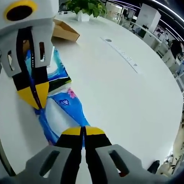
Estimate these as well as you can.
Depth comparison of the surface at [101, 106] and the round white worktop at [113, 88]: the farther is the round white worktop at [113, 88].
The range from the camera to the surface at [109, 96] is 22.4 cm.
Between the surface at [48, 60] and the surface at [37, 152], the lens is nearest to the surface at [48, 60].
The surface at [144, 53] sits 43.2 cm from the camera.
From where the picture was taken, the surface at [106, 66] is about 27.8 cm away.
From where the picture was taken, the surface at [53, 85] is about 15.8 cm away.
